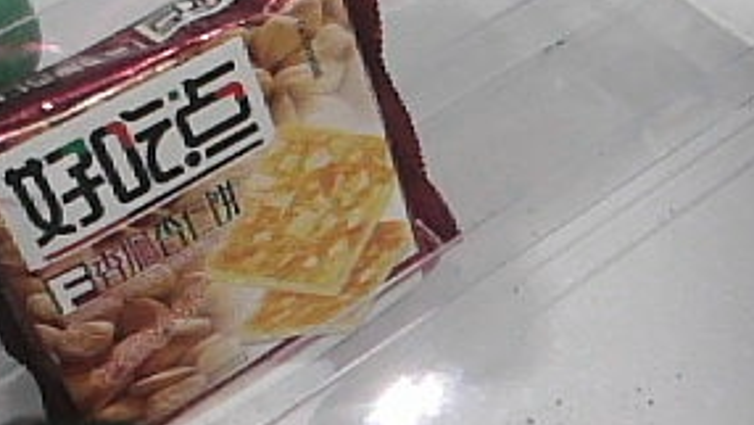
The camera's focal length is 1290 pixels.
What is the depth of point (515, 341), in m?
0.441
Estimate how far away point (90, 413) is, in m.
0.377
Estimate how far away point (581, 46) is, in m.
0.533
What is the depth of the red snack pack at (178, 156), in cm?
40.2
